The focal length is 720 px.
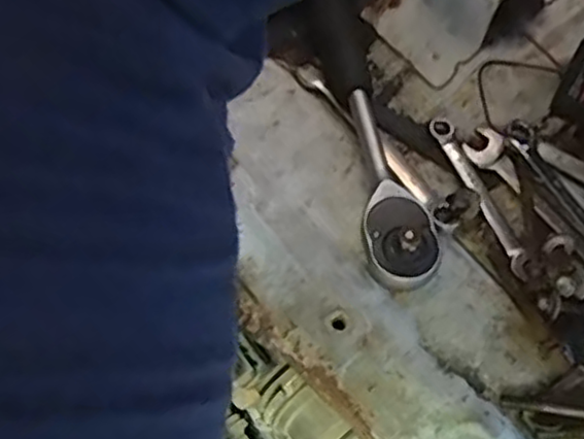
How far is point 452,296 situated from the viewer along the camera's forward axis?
0.434 m

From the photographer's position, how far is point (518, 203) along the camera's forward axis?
1.529 ft

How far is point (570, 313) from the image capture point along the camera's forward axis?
1.370 feet

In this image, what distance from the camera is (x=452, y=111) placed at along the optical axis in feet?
1.634

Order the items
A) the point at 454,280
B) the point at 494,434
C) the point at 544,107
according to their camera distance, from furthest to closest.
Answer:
the point at 544,107
the point at 454,280
the point at 494,434

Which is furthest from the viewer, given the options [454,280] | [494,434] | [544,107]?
[544,107]

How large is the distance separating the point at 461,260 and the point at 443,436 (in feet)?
0.370

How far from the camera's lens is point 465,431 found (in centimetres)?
38.5

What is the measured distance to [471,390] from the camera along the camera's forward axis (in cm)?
40.4

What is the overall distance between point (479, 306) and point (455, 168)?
0.336 feet

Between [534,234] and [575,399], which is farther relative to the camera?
[534,234]

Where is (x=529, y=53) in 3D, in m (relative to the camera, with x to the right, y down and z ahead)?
(0.165, -0.115, 0.491)

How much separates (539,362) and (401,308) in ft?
0.279

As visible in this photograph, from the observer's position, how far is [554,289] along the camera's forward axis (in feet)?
1.402

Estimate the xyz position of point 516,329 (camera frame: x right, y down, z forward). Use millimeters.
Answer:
(135, 66, 426)

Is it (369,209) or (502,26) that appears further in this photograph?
(502,26)

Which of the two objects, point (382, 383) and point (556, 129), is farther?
point (556, 129)

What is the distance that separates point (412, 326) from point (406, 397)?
0.045 m

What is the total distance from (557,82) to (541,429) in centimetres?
23.4

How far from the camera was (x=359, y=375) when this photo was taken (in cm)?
40.0

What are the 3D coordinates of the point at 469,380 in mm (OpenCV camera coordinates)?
(102, 93, 410)

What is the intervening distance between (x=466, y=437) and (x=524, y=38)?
275mm

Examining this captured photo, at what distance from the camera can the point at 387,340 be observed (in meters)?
0.412
